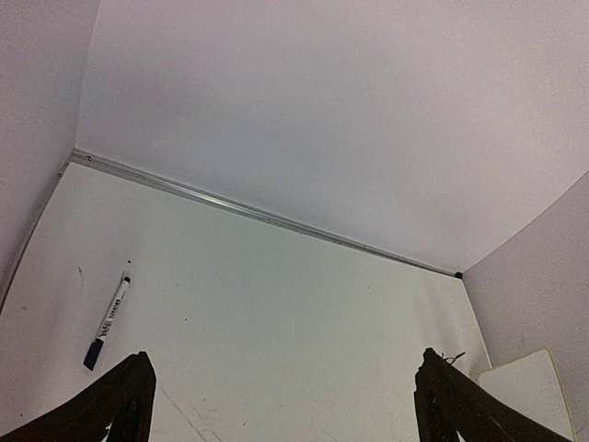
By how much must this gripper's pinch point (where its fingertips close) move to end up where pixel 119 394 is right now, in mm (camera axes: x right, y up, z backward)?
(-47, 2, 24)

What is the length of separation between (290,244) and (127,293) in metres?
0.330

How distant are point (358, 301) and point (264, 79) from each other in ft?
1.500

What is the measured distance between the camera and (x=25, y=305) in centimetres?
30.0

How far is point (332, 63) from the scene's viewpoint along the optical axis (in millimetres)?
440

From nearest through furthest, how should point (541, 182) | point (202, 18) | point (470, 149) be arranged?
point (202, 18)
point (470, 149)
point (541, 182)

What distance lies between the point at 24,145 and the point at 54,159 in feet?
0.390

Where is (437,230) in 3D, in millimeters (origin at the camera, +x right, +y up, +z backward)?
(399, -41, -764)

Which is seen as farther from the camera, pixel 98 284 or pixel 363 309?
pixel 363 309

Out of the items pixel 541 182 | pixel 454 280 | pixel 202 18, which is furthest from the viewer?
pixel 454 280

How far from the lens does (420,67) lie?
440 millimetres

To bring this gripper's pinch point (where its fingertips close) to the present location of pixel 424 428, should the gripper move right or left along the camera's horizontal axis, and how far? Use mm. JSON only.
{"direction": "right", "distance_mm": 45}

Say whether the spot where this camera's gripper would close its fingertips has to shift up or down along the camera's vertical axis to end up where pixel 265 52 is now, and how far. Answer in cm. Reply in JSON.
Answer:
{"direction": "up", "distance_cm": 29.3}

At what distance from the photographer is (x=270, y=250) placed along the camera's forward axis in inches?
23.08

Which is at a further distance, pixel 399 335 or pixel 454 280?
pixel 454 280

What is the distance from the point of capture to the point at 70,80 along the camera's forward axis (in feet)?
1.277

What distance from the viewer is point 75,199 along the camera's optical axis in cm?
43.6

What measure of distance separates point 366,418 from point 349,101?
21.08 inches

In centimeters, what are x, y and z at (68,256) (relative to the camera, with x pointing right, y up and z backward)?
(-31.5, -5.9, -37.5)

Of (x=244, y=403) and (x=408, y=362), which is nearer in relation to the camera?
(x=244, y=403)

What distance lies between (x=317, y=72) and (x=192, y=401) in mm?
505

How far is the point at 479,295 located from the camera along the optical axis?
865 millimetres

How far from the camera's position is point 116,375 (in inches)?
2.88

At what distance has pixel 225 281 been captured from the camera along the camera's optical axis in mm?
496

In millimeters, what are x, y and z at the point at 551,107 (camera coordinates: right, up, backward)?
(562, 229, -472)

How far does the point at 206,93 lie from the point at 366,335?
0.526 meters

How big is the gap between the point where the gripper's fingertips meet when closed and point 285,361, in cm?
40.1
